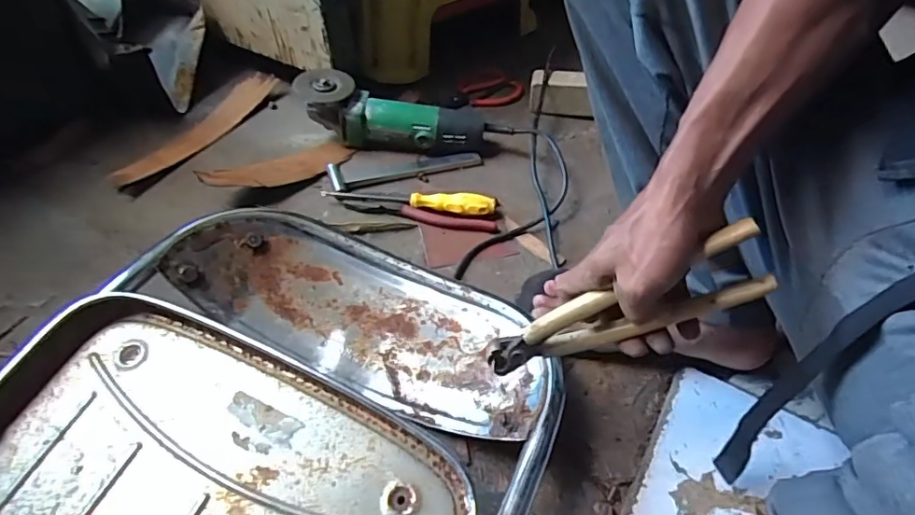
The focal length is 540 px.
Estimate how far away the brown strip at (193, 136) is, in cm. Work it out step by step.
Edges: (119, 188), (274, 76)
Actual span parallel to the image plane ≈ 28.1 cm
Span in pixels = √((274 - 119)² + (188 - 76)²) = 191 px
Depth = focal length × actual span / span in pixels = 540 × 28.1 / 191 = 79.4 cm
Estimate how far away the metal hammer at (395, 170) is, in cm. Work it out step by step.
Edges: (327, 176), (482, 163)
Actual span parallel to the image plane ≈ 21.4 cm
Span in pixels = √((482 - 327)² + (176 - 163)²) = 156 px
Depth = focal length × actual span / span in pixels = 540 × 21.4 / 156 = 74.1 cm
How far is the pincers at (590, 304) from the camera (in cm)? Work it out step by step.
Edges: (489, 360), (760, 231)
Actual span parallel to the image plane ≈ 22.9 cm
Span in pixels = √((760 - 489)² + (360 - 231)²) = 300 px
Depth = focal length × actual span / span in pixels = 540 × 22.9 / 300 = 41.2 cm
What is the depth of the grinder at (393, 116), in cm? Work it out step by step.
Edges: (291, 89), (482, 144)
Actual span parallel to the image plane ≈ 28.3 cm
Span in pixels = √((482 - 291)² + (144 - 89)²) = 199 px
Depth = focal length × actual span / span in pixels = 540 × 28.3 / 199 = 76.8 cm
